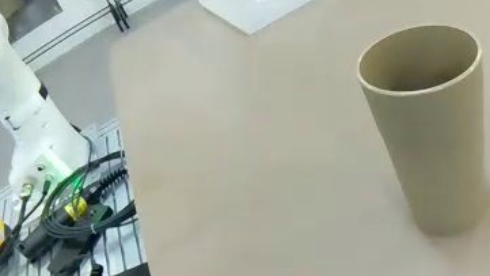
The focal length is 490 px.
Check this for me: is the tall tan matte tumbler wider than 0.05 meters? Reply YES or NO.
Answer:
YES
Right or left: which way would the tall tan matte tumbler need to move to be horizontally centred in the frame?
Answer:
left
